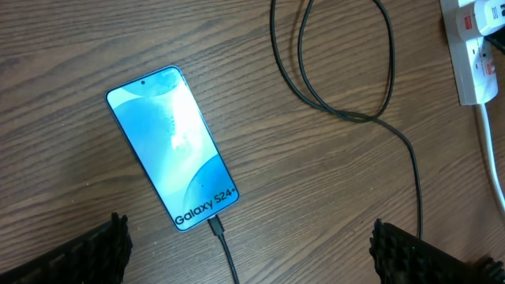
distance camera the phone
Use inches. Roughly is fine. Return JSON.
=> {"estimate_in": 10}
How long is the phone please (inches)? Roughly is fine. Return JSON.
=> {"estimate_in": 6}
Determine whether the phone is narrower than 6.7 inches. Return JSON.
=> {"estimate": true}
